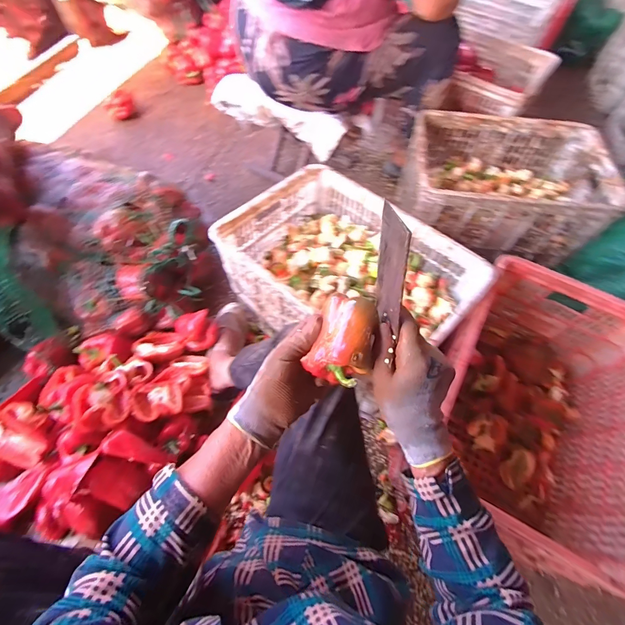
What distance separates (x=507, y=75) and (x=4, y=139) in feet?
5.602

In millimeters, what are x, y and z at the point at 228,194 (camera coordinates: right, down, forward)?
(-307, -433, 1240)

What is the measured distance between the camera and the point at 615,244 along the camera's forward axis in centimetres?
88.5

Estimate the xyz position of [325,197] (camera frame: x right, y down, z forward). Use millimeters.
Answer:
(35, -317, 929)

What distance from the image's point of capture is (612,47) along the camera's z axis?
1.689m

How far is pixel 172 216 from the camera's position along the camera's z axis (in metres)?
0.894

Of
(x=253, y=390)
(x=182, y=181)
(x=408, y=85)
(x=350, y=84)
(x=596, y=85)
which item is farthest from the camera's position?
(x=596, y=85)

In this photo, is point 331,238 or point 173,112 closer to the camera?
point 331,238

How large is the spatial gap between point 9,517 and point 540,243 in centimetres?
141.9

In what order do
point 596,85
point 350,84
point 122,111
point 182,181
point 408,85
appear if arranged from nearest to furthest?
point 350,84
point 408,85
point 182,181
point 122,111
point 596,85

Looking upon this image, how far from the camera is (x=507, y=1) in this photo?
1.571 metres

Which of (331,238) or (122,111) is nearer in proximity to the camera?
(331,238)

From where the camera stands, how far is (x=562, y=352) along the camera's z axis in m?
0.889

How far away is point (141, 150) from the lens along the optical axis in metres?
1.318

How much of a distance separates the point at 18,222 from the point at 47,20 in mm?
1607

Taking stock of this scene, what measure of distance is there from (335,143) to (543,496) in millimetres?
1013

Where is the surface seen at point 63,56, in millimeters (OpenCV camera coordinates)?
(-1193, -1225, 1618)

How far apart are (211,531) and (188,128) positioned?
4.951 feet

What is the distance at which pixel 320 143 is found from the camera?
0.987m

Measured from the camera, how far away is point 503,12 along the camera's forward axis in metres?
1.595

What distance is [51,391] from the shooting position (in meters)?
0.689

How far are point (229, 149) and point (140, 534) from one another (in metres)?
1.354

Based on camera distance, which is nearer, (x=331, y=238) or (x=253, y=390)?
(x=253, y=390)
